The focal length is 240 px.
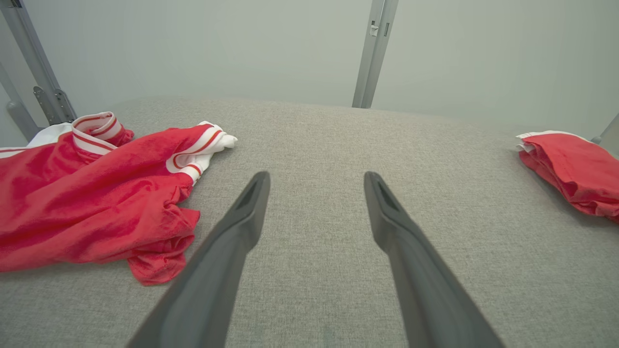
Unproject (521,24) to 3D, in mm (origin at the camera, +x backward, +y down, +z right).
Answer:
(-607, -387, 574)

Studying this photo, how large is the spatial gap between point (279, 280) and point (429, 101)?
758 mm

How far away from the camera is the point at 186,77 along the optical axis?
67.7 centimetres

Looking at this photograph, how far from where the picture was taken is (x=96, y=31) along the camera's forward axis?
58.9cm

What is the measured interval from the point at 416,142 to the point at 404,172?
8.7 cm

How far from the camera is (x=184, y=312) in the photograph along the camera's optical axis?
0.056 meters

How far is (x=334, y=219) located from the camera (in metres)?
0.227

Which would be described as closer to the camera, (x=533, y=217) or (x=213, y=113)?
(x=533, y=217)

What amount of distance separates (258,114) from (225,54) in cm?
36.9

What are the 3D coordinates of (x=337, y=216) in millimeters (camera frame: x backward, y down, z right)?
(-229, 48, 27)

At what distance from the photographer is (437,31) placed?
2.038ft

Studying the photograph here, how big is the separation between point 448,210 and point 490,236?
4.4 cm

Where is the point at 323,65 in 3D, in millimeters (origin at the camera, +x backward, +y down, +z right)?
(-669, -287, 41)

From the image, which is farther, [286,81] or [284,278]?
[286,81]

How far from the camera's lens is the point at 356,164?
0.967ft

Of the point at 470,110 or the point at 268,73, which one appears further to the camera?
the point at 470,110

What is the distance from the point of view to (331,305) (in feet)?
0.561

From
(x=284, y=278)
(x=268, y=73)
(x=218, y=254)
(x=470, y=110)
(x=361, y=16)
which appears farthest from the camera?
(x=470, y=110)

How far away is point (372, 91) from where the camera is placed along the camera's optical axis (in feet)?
2.366

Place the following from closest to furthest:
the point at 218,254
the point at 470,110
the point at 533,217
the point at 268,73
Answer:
the point at 218,254, the point at 533,217, the point at 268,73, the point at 470,110

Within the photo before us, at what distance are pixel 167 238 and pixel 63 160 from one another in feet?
0.543

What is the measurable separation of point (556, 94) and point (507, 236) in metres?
0.854

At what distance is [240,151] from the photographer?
0.294 metres
